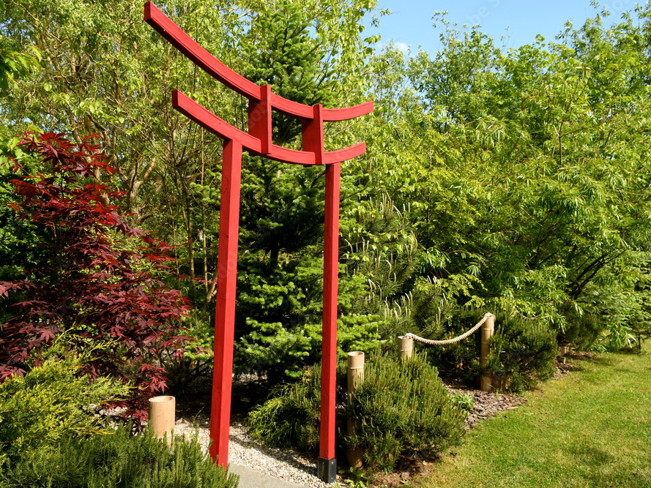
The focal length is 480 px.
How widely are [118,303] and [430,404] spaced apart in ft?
9.08

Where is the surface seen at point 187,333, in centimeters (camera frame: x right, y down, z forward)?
(-149, 96, 519)

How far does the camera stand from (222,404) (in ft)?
11.0

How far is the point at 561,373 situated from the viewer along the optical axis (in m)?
7.63

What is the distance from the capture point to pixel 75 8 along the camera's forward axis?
657 centimetres

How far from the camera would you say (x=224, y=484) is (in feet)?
8.58

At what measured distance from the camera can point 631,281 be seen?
7.93 metres

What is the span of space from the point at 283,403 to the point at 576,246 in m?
5.84

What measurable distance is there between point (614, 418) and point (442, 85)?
13.6m

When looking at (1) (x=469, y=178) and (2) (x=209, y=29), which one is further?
(1) (x=469, y=178)

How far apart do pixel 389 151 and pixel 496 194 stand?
1.74m

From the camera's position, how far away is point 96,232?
410cm

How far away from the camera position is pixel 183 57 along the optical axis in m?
6.73

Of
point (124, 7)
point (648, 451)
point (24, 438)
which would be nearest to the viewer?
point (24, 438)

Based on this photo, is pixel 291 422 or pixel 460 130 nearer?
pixel 291 422

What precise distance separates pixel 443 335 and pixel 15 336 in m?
5.37

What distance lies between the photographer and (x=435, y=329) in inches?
272

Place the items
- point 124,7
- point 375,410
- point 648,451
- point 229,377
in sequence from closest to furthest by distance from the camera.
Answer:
point 229,377 → point 375,410 → point 648,451 → point 124,7

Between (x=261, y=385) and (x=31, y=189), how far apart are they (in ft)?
10.6

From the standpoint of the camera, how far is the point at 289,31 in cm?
538

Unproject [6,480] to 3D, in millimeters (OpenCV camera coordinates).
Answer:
(-1526, 1133, 2290)

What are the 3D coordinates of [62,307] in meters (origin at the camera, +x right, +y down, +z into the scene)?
(-2.01, 0.49, 3.67)
